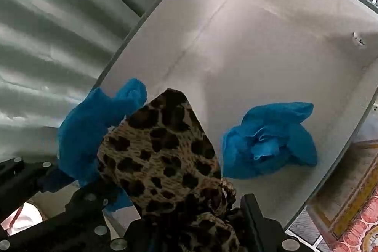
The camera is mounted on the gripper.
1. Would a 48 mm slot accommodate the loose blue cloth seen at (x=269, y=142) widthwise?
no
2. Where along the depth axis is the leopard cloth seen at (x=172, y=168), counting from the camera? (Unit: millimeters)
93 mm
